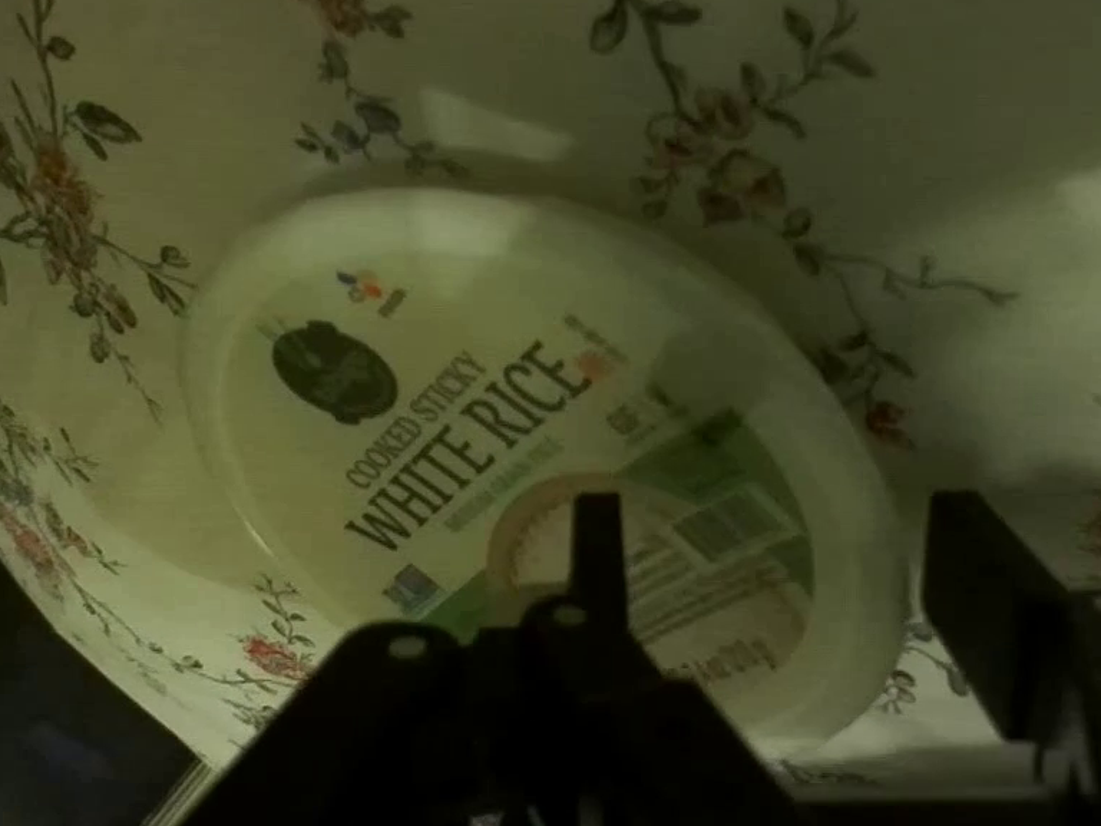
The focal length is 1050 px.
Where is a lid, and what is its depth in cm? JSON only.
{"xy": [469, 356], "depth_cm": 17.4}
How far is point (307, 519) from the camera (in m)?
0.223
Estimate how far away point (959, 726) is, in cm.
22.0
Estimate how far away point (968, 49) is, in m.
0.126
